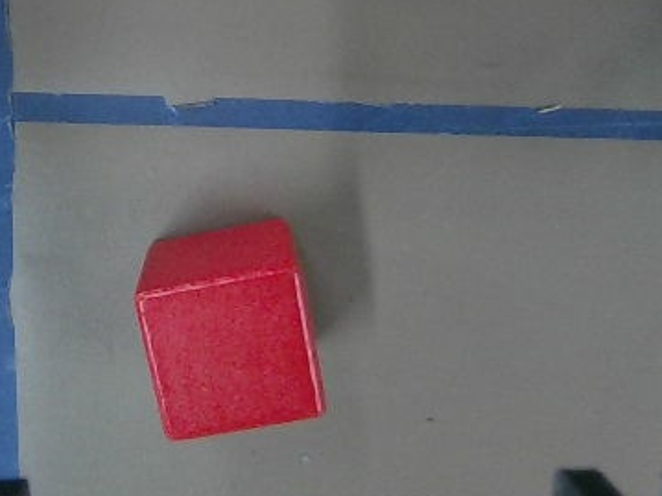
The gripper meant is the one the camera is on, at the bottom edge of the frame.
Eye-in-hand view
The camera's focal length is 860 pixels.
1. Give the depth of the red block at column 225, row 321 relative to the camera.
The z-distance from the camera to the red block at column 225, row 321 is 248 millimetres.
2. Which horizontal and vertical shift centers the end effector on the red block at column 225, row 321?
To line the gripper up with the red block at column 225, row 321, it should move 11 millimetres left and 8 millimetres up.
